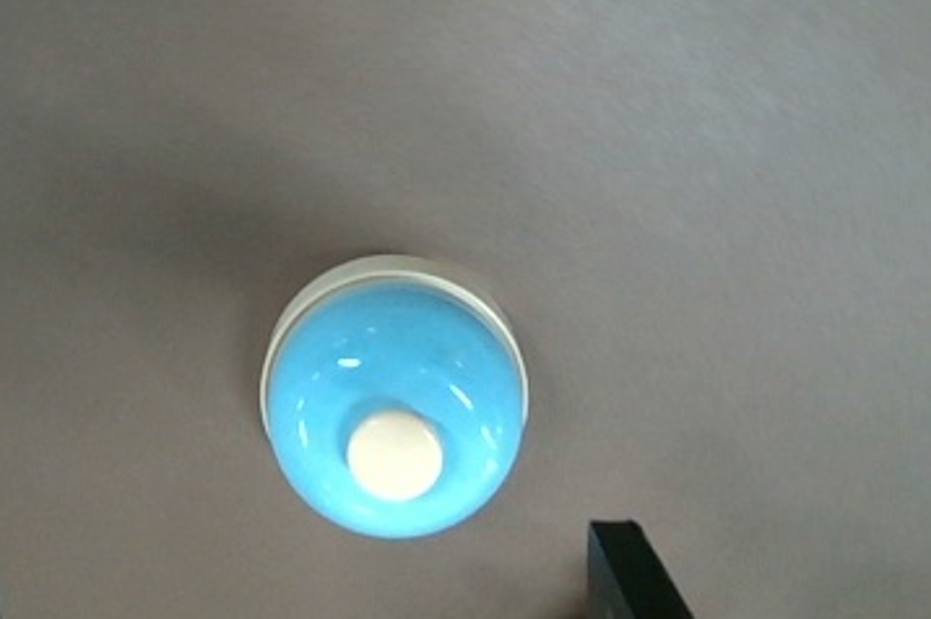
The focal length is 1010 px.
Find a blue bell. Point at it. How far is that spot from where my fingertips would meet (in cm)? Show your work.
Where the fingertips would meet: at (290, 542), depth ≈ 16.4 cm
Blue bell: at (396, 396), depth ≈ 21.2 cm
Forward = object depth − fingertip depth = 21.2 − 16.4 = 4.8 cm
Right of the fingertips ≈ 1.9 cm
Down from the fingertips ≈ -1.3 cm
Distance = √(forward² + right² + down²) = √(4.8² + 1.9² + (-1.3)²) = 5.3 cm
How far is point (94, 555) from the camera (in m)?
0.26
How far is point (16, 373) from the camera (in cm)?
25.4
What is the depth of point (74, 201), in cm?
24.5
